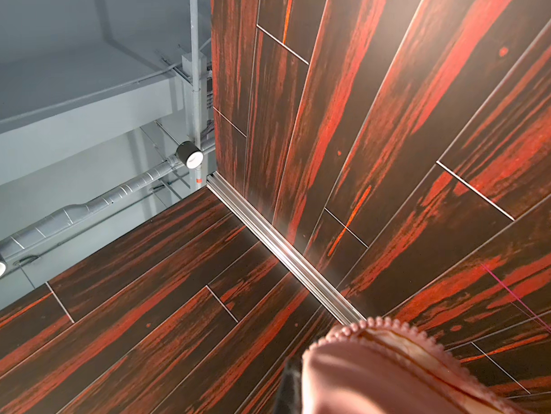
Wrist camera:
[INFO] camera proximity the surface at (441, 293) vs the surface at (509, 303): the surface at (509, 303)
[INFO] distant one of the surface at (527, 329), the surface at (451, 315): the surface at (451, 315)
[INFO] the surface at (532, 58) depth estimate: 260 mm
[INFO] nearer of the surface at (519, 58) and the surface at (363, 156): the surface at (519, 58)
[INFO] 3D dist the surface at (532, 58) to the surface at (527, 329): 352 mm
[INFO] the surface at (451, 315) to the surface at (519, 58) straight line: 393 mm
